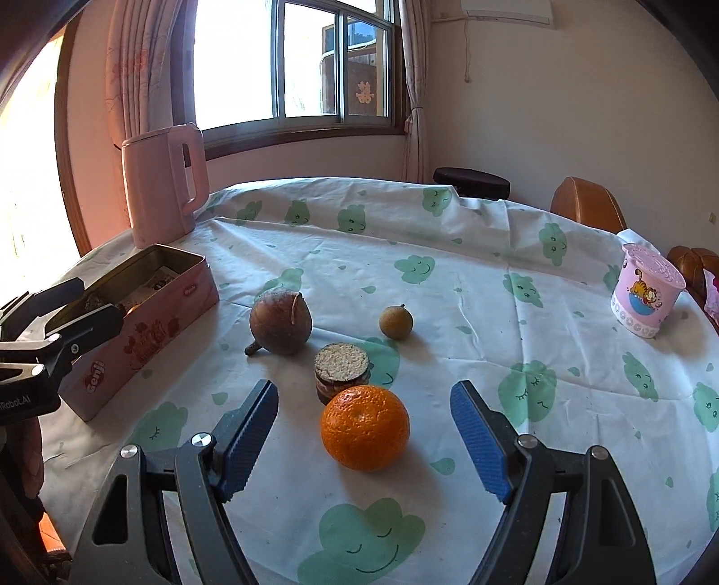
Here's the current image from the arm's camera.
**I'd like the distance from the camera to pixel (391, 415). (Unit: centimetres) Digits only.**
12.6

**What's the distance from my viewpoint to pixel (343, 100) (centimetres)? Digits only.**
146.0

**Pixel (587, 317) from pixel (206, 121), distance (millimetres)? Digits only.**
1509

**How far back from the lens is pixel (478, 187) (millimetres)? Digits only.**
1694

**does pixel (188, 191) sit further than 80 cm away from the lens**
No

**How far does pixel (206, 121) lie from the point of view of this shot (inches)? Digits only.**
36.4

